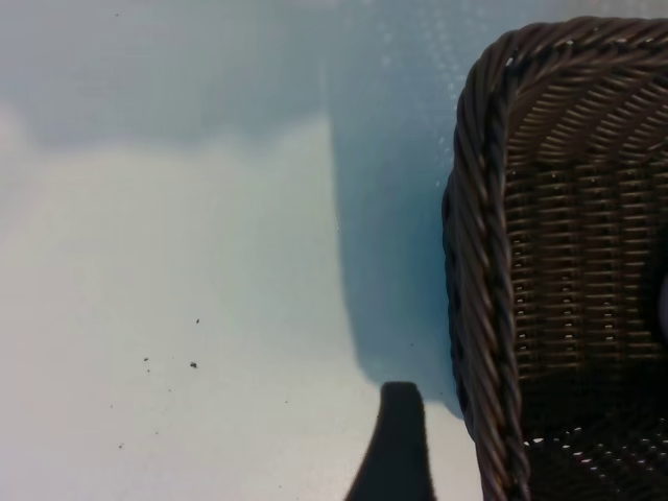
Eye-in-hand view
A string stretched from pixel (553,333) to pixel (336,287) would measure 134 millimeters.
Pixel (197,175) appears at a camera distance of 280 millimeters.
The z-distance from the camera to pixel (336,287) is 297 millimeters.
